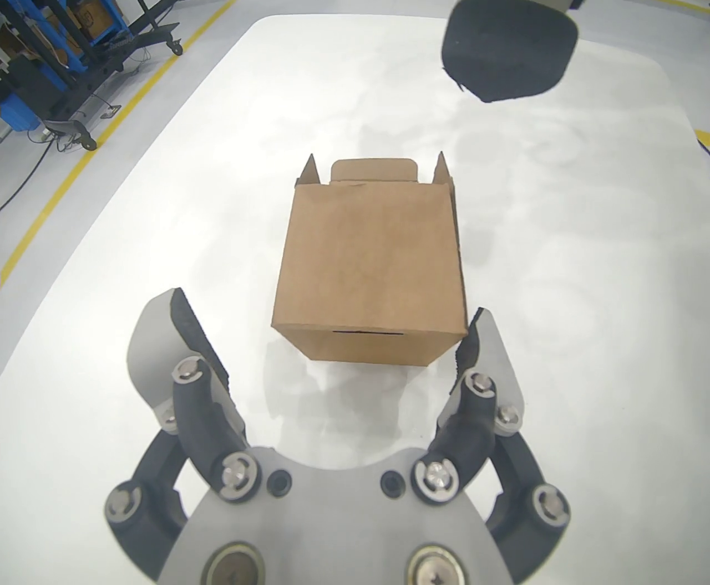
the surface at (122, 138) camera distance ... 1415mm
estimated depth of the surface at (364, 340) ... 129mm
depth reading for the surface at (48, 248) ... 1163mm
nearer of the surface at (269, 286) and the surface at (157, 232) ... The surface at (269, 286)
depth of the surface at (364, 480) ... 57mm
